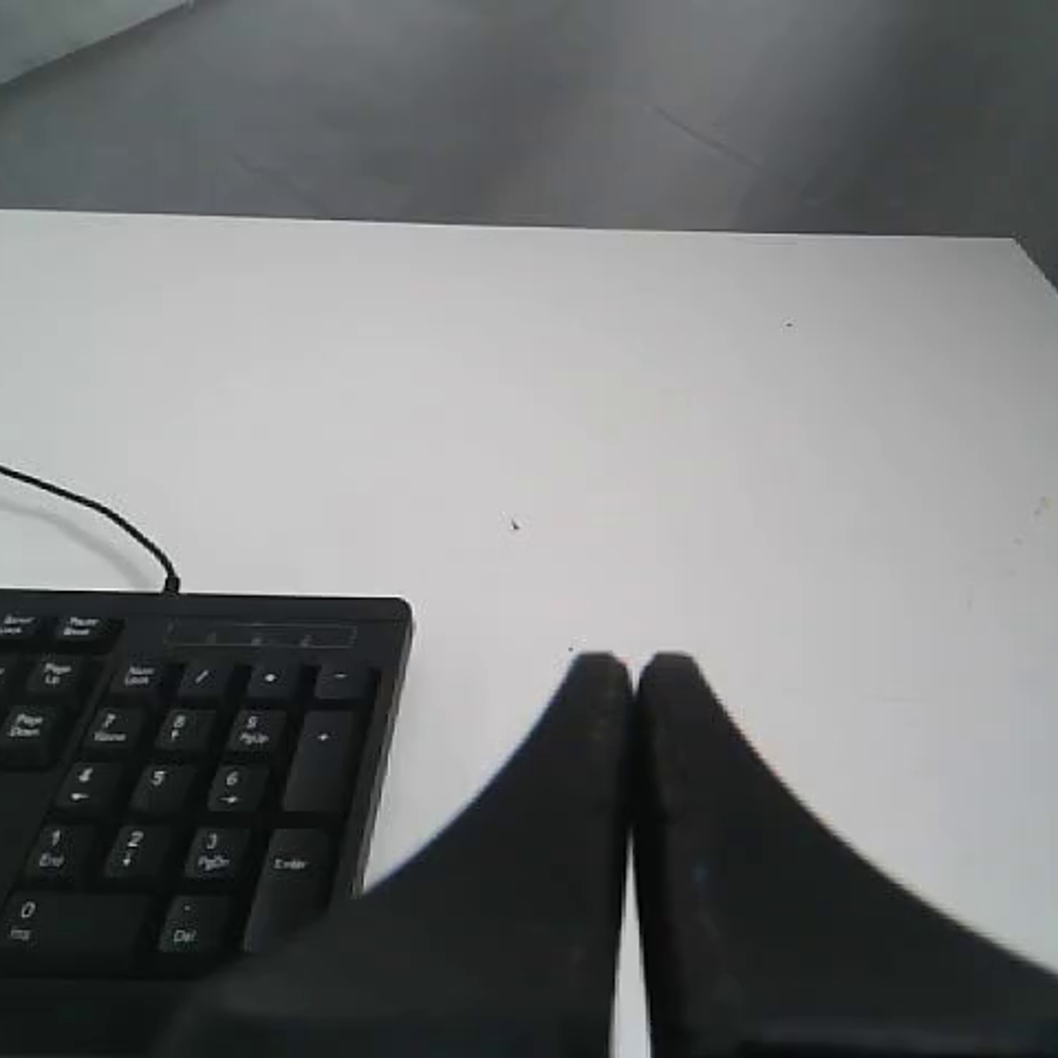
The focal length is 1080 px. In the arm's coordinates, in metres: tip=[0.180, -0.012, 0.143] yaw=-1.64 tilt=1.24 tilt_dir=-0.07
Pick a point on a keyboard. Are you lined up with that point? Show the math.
Keyboard: at (139, 772)
Where the gripper would land if lowered straight down: below the picture
Gap right in the picture ≈ -0.124 m
Gap up in the picture ≈ 0.108 m
Picture right, in the arm's axes = (cos(yaw), sin(yaw)) = (cos(-1.64), sin(-1.64)) = (-0.069, -0.998)
Picture up, in the arm's axes = (-sin(yaw), cos(yaw)) = (0.998, -0.069)
Move = gap right · picture right + gap up · picture up = -0.124 · (-0.069, -0.998) + 0.108 · (0.998, -0.069) = (0.116, 0.116) m
Goal = tip + move = (0.180, -0.012) + (0.116, 0.116) = (0.296, 0.104) m
Distance to move = √(0.116² + 0.116²) = 0.164 m
Lined up (within 0.02 m)? 0.164 ≥ 0.02, so no
